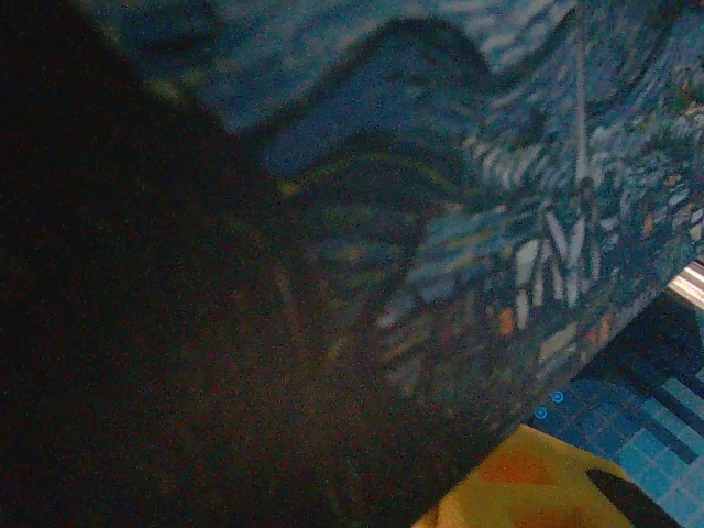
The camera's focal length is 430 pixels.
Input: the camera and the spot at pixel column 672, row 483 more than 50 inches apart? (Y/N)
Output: N
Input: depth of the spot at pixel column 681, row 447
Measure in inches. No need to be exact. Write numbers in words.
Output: twenty-three inches
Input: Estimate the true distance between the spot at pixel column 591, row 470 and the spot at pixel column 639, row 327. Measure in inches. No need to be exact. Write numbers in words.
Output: twenty-nine inches
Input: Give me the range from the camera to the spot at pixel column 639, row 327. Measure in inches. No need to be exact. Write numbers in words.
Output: twenty-six inches
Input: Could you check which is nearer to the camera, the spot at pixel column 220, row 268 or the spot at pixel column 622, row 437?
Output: the spot at pixel column 220, row 268
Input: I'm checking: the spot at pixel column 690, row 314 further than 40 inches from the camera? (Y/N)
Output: N
